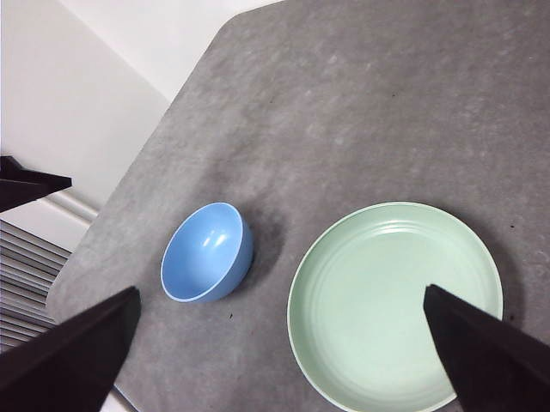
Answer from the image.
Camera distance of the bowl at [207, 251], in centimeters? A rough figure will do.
That's 54 centimetres.
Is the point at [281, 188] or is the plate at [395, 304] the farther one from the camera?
The point at [281, 188], I'd say.
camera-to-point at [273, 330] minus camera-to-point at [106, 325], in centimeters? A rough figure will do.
33 centimetres behind.
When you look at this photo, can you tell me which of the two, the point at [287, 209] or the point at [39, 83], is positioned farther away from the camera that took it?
The point at [39, 83], I'd say.
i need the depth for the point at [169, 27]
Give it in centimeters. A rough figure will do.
Depth: 111 centimetres.
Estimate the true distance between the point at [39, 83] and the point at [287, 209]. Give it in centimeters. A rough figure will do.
Roughly 107 centimetres.
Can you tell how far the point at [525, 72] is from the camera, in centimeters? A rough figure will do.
That's 42 centimetres.
